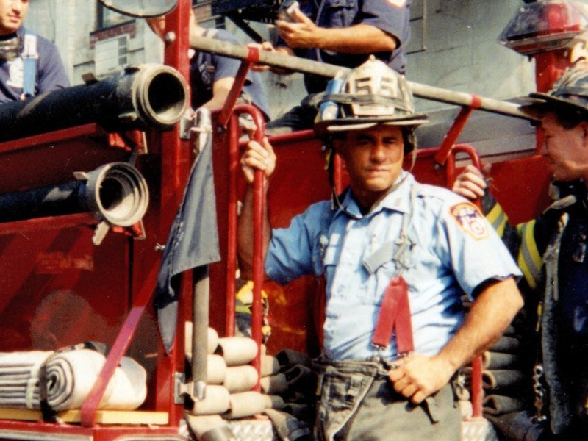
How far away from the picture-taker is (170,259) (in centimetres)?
319

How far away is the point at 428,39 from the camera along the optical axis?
14.1 meters

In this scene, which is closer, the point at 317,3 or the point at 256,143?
the point at 256,143

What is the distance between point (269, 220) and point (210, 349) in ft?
3.10

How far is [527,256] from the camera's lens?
13.5 feet

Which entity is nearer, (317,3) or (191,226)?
(191,226)

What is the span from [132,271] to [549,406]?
4.56 feet

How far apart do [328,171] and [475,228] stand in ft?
1.69

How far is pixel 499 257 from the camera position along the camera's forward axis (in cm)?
351

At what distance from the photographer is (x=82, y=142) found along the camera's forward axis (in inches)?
139

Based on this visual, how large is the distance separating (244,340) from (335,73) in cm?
87

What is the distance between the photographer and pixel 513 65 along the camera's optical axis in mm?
13122

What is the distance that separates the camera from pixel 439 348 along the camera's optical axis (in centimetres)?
352

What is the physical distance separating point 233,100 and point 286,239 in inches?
19.0

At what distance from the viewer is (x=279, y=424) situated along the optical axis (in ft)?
11.5

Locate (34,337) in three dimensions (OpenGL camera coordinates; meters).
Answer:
(-0.79, -0.36, -3.76)

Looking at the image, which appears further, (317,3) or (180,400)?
(317,3)

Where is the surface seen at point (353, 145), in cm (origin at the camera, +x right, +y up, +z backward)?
(17, 21, -360)

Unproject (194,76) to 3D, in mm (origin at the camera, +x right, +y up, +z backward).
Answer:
(-415, 599, -5197)

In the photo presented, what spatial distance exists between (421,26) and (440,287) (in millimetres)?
10789

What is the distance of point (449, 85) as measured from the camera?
45.0 ft
